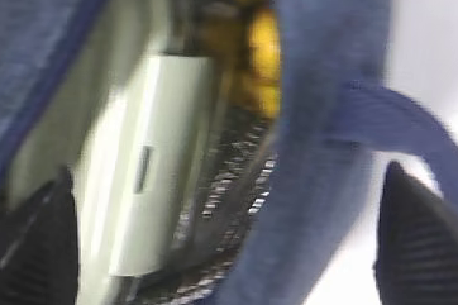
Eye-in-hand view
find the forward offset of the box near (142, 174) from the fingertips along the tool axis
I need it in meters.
It's 0.094 meters.
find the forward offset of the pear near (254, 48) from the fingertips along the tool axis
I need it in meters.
It's 0.147 meters.
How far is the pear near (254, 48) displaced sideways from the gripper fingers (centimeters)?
Probably 1.5 centimeters to the right.
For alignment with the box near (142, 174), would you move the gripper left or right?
From what I can see, left.
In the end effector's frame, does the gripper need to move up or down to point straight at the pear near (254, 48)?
Move the gripper down.
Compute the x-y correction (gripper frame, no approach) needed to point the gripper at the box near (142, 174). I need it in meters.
It's 0.029 meters to the left and 0.049 meters down.
